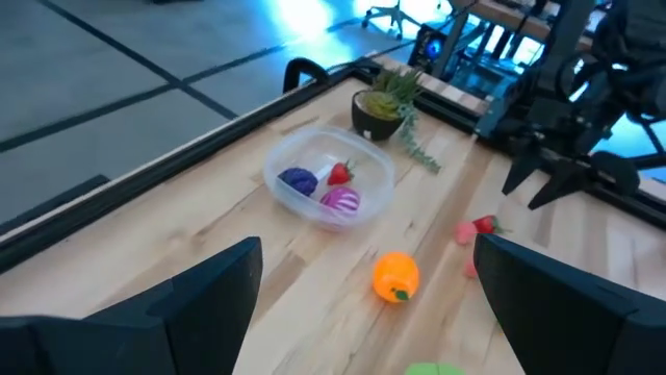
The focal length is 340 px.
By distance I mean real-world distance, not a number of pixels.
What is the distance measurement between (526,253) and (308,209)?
33.8cm

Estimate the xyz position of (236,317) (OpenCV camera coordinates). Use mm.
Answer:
(-25, 32, 86)

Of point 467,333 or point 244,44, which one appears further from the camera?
point 244,44

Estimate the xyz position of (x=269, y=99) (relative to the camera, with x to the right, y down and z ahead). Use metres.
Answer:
(-0.433, -0.591, 2.170)

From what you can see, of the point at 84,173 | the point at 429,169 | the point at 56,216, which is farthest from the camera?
the point at 84,173

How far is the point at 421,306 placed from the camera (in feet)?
1.310

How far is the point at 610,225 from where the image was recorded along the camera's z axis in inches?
23.08

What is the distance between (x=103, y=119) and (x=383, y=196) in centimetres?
185.3

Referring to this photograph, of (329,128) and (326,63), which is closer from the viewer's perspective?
(329,128)

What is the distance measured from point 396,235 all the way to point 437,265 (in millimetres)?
66

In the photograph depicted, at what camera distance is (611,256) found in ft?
1.735

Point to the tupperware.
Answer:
(313, 198)

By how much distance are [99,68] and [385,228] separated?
91.78 inches

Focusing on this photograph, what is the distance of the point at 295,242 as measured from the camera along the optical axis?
0.428 meters

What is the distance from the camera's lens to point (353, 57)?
9.529 ft

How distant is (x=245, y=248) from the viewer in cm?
9.5

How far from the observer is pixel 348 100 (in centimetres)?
70.2

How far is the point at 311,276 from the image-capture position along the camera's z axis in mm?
397
